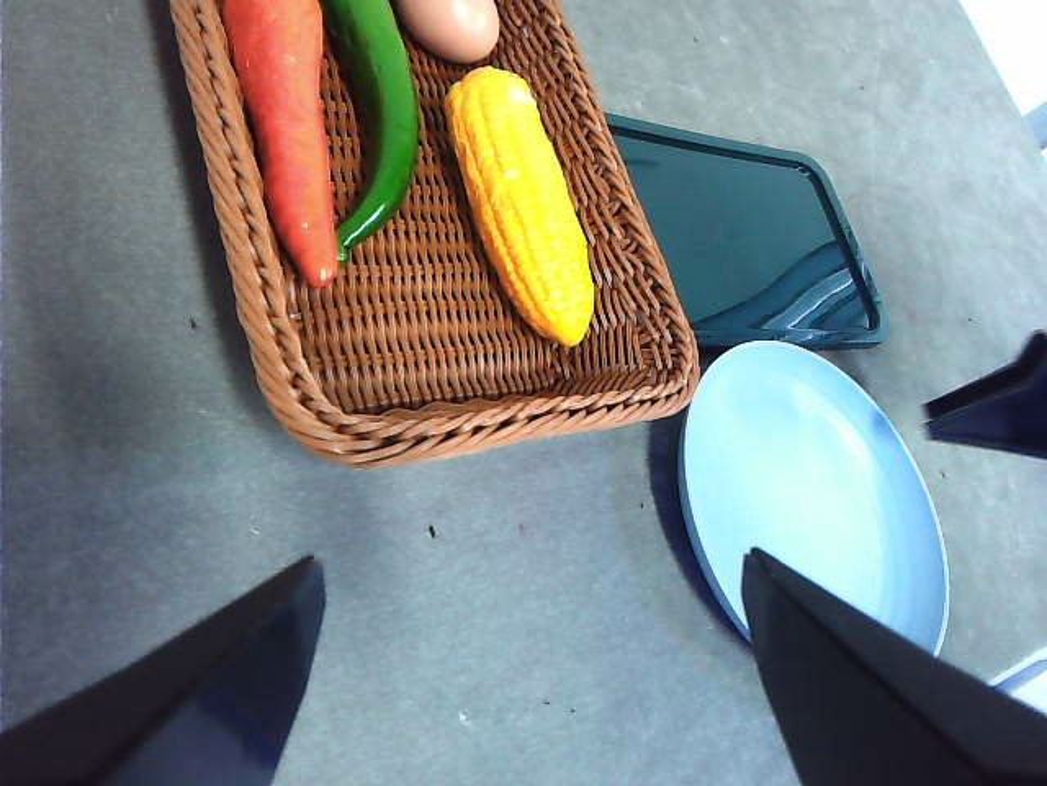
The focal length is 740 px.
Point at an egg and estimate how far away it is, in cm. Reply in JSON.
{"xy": [449, 25], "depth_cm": 38.3}
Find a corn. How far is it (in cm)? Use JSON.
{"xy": [519, 200], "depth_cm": 34.1}
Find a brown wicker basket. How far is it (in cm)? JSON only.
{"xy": [493, 403], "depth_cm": 29.5}
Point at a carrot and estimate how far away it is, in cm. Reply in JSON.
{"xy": [280, 123], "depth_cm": 30.2}
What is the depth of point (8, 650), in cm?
22.7
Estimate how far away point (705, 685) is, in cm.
35.4
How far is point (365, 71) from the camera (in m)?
0.347
